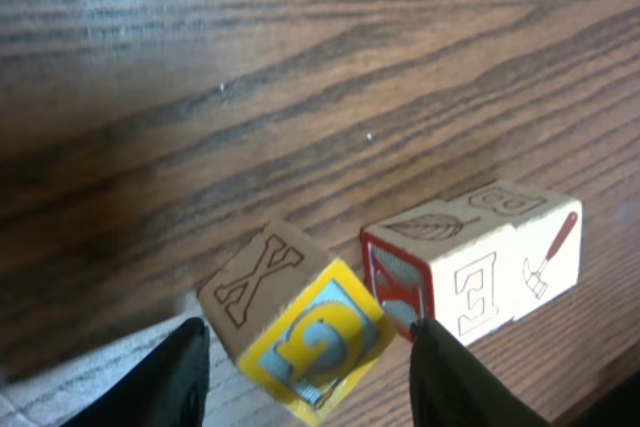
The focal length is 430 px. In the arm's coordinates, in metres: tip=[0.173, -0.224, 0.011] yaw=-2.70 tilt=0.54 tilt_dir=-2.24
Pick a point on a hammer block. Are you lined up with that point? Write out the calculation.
Hammer block: pixel (541, 254)
Going straight down, the gripper lands at: (300, 341)
Gap right in the picture ≈ 0.075 m
Gap up in the picture ≈ 0.010 m
Picture right, in the arm's axes = (cos(yaw), sin(yaw)) = (cos(-2.70), sin(-2.70)) = (-0.904, -0.427)
Picture up, in the arm's axes = (-sin(yaw), cos(yaw)) = (0.427, -0.904)
Move = gap right × picture right + gap up × picture up = 0.075 × (-0.904, -0.427) + 0.010 × (0.427, -0.904) = (-0.064, -0.041) m
Target = tip + move = (0.173, -0.224) + (-0.064, -0.041) = (0.109, -0.265) m
Distance to move = √((-0.064)² + (-0.041)²) = 0.076 m
Lined up (within 0.02 m)? 0.076 ≥ 0.02, so no
